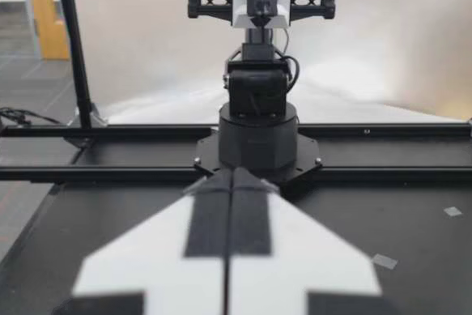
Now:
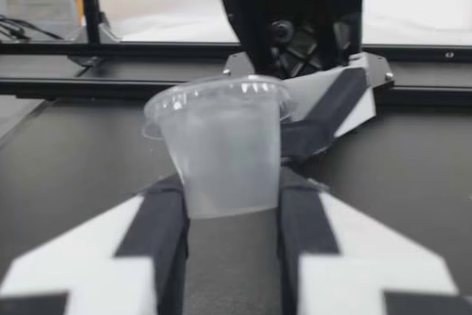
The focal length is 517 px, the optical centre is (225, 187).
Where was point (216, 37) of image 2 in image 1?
[184, 119]
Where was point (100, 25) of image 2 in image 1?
[91, 113]
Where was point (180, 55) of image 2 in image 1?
[157, 135]
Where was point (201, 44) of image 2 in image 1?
[174, 126]
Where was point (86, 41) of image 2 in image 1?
[79, 126]
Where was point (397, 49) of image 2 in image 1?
[326, 128]
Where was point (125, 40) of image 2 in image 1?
[110, 123]
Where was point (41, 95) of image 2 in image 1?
[53, 179]
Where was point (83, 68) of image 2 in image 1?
[79, 149]
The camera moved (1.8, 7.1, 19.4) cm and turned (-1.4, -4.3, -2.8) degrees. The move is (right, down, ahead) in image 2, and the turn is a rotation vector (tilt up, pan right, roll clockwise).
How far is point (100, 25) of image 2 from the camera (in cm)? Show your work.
Match in image 1: (91, 113)
Lens distortion: small
Corrected for the turn = (91, 113) rotated by (1.4, 4.3, 2.8) degrees = (135, 96)
Shift in y = 96 − 25 = 71 px
Pixels from centre = 96 − 187 = -91 px
Depth = (focal length × move down − pixels from centre × move ahead) / shift = (517 × 7.1 − (-91) × 19.4) / 71 = (3670.7 − (-1765.4)) / 71 = 5436.1 / 71 = 76.6 cm
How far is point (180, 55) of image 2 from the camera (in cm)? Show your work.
Match in image 1: (157, 135)
Lens distortion: small
Corrected for the turn = (157, 135) rotated by (1.4, 4.3, 2.8) degrees = (199, 120)
Shift in y = 120 − 55 = 65 px
Pixels from centre = 120 − 187 = -67 px
Depth = (focal length × move down − pixels from centre × move ahead) / shift = (517 × 7.1 − (-67) × 19.4) / 65 = (3670.7 − (-1299.8)) / 65 = 4970.5 / 65 = 76.5 cm
